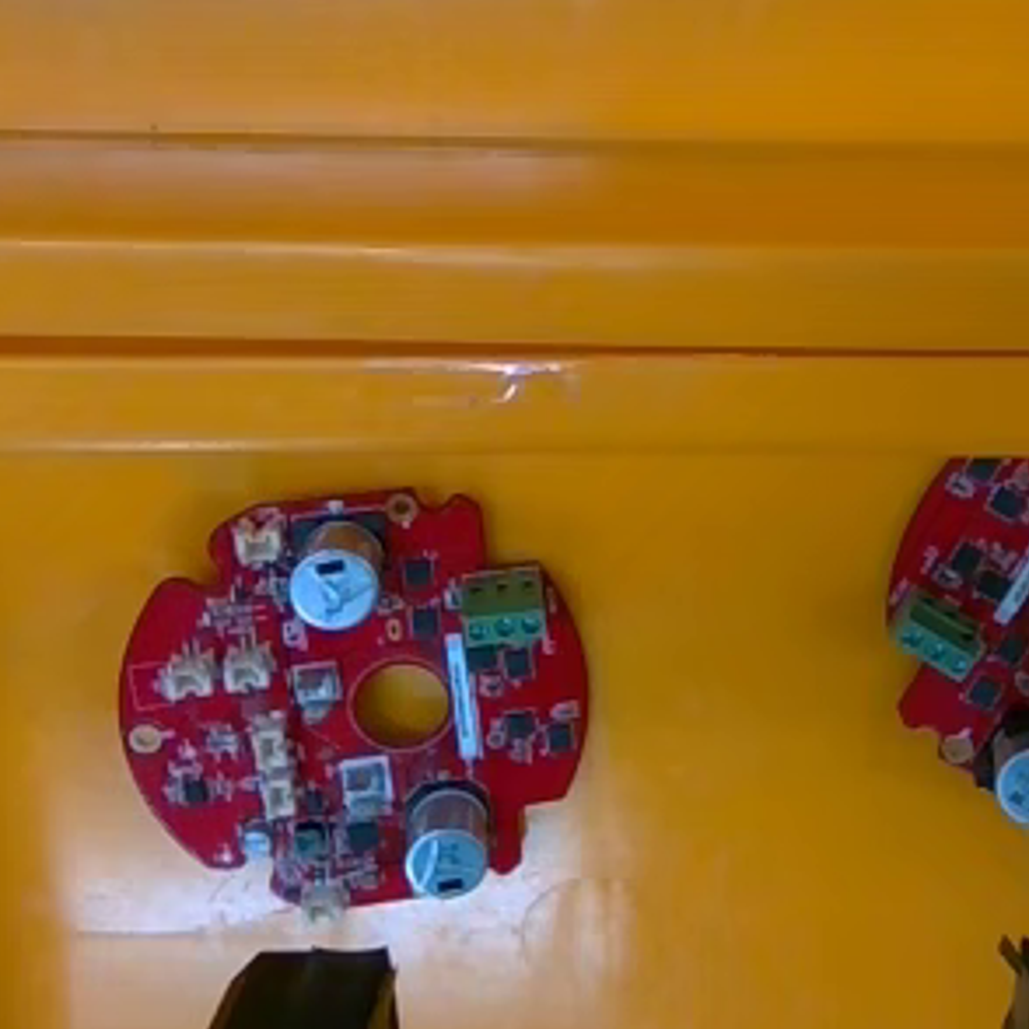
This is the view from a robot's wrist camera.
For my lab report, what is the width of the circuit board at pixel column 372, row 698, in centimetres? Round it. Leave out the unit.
9
